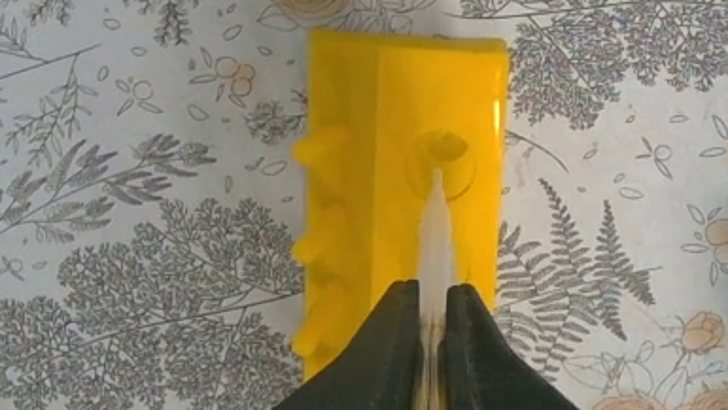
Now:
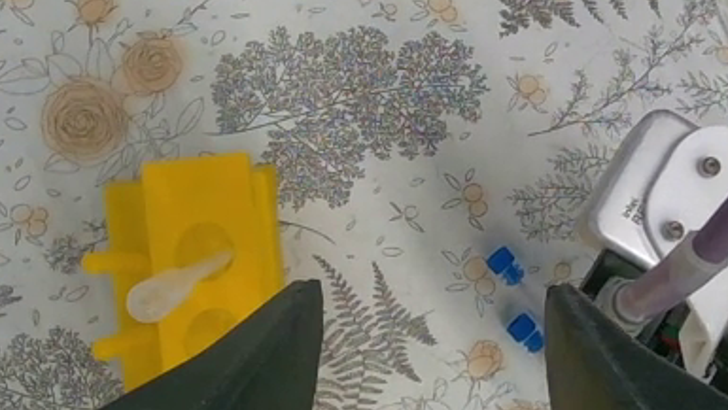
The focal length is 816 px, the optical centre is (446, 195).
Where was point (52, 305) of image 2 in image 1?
[246, 174]
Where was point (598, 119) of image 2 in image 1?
out of view
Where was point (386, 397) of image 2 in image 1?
[585, 348]
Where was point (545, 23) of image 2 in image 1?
out of view
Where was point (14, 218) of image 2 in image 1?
[218, 70]
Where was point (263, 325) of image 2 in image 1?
on the gripper
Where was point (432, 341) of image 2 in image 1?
[650, 300]
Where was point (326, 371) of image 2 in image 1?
[525, 306]
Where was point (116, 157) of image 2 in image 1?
[339, 22]
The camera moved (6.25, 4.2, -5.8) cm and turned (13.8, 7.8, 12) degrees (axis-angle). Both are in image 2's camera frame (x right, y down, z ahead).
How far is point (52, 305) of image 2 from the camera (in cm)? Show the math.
In image 1: (246, 174)
Lens distortion: small
Without the rotation = (246, 174) rotated by (-13.8, -7.8, -12) degrees = (137, 434)
Disparity in y = 434 - 305 = 129 px
Pixels from centre = 434 - 195 = 239 px
Depth = (focal length * move down - pixels from centre * move ahead) / disparity = (816 * 4.2 - 239 * (-5.8)) / 129 = (3427.2 - (-1386.2)) / 129 = 4813.4 / 129 = 37.3 cm
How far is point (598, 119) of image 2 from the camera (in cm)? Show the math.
In image 1: out of view, so can't triangulate
Depth by eye ≈ 40.9 cm
